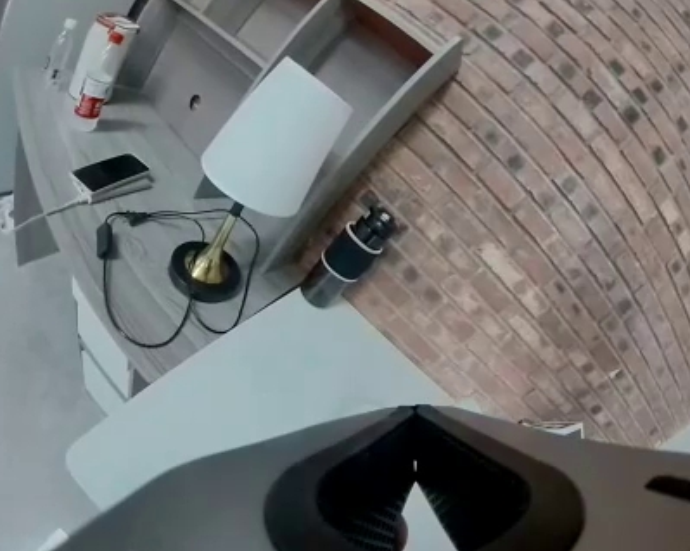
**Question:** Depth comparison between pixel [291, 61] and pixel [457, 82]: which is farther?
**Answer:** Pixel [457, 82]

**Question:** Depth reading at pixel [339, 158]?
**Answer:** About 45.0 cm

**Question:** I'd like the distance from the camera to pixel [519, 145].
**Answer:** About 43.2 cm

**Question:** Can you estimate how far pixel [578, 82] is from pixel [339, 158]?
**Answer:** About 53.9 cm

